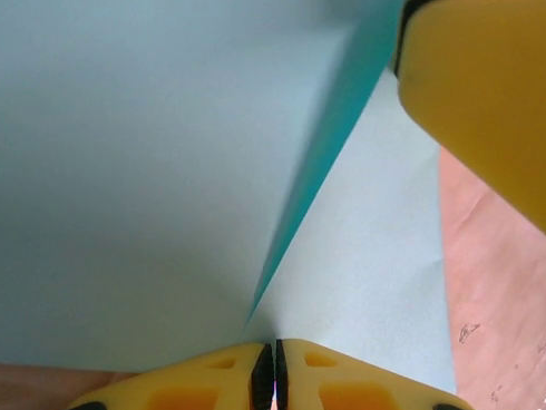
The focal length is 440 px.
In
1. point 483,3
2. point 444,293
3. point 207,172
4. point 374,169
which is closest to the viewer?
point 483,3

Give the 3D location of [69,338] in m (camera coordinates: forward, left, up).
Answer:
(0.067, 0.031, -0.020)

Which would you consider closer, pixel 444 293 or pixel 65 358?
pixel 65 358

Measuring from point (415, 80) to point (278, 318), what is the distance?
0.179 ft

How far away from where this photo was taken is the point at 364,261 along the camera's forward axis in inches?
4.12

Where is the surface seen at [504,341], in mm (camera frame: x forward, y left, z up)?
(172, -90, -53)

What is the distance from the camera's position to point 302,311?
9.6cm

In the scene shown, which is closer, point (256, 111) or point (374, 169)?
point (256, 111)

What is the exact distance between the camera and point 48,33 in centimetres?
5.3

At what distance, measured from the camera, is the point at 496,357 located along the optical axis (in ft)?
0.564

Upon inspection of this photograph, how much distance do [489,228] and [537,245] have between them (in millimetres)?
41

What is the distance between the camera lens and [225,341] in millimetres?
86

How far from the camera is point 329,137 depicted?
0.284 feet

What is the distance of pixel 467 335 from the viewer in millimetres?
151

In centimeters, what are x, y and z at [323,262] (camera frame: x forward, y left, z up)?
(9.6, -1.1, -1.2)

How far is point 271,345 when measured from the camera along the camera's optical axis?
91mm

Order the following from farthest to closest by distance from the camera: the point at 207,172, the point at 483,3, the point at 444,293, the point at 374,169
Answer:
the point at 444,293, the point at 374,169, the point at 207,172, the point at 483,3

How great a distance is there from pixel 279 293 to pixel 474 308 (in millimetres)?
88

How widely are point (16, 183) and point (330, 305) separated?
70 mm

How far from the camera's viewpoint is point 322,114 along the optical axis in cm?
8.4

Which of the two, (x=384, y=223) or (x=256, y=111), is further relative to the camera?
(x=384, y=223)

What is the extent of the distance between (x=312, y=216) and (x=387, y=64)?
0.115 ft

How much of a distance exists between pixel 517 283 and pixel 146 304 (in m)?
0.144
